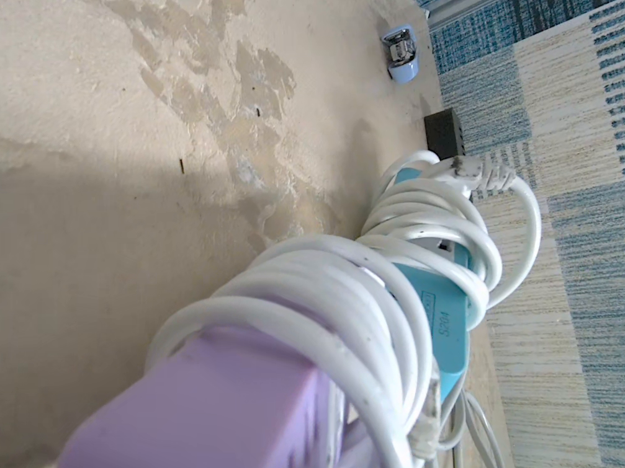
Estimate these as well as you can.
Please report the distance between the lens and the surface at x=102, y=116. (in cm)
12.5 centimetres.

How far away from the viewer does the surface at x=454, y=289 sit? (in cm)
24.0 centimetres.

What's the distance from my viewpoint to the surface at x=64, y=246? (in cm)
10.5 centimetres.

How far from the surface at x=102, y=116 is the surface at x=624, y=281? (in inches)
27.7 inches.

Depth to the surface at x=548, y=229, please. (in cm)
67.4 centimetres.

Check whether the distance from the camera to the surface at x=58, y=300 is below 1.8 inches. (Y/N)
N.

